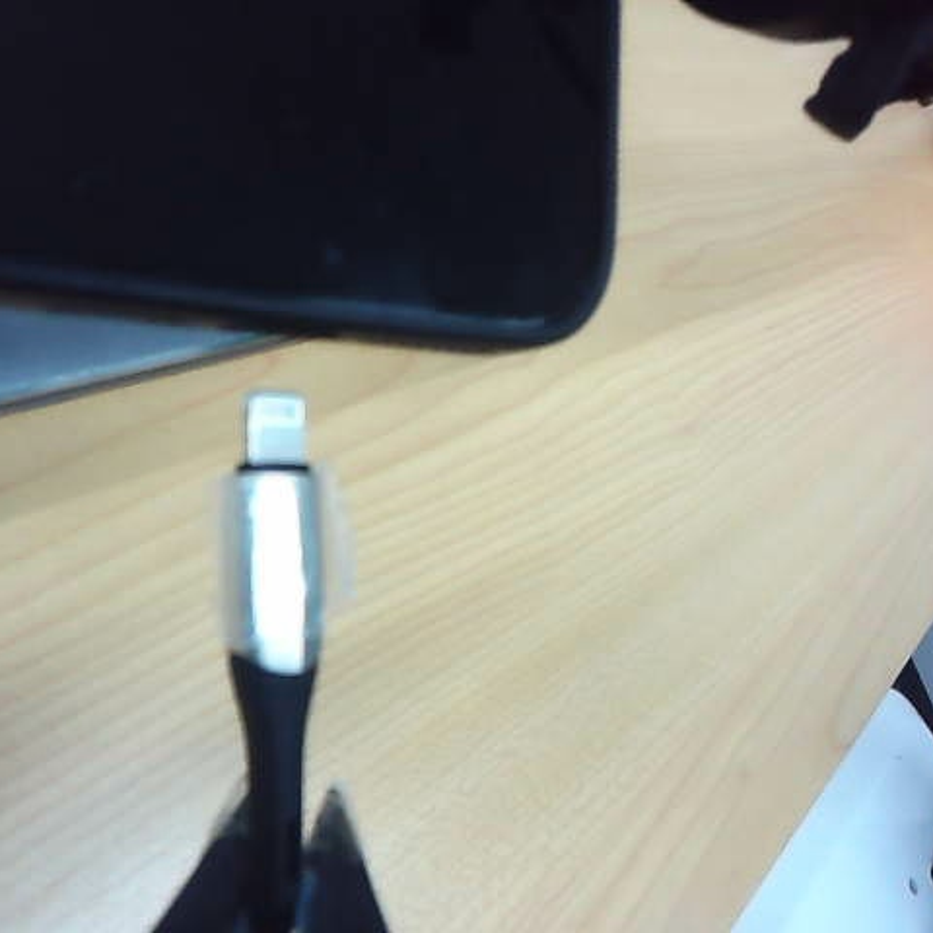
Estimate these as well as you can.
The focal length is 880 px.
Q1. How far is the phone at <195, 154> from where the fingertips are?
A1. 68 mm

